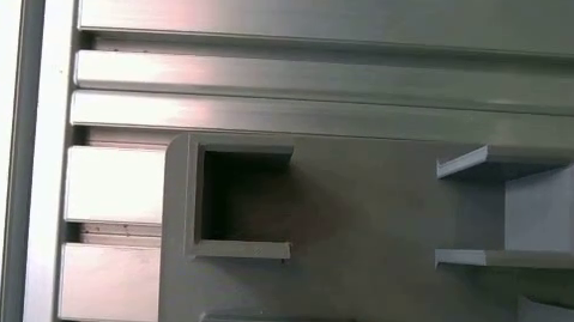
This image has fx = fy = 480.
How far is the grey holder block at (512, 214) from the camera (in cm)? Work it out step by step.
Real size ~ 3.7 cm
Edge pixels: (511, 266), (514, 148)
Size in pixels = sqrt((514 - 511)**2 + (266 - 148)**2) = 118 px
Depth = focal length * real size / size in pixels = 480 * 3.7 / 118 = 15.1 cm
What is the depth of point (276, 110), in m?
0.196
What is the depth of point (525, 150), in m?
0.151
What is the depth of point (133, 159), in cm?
19.4
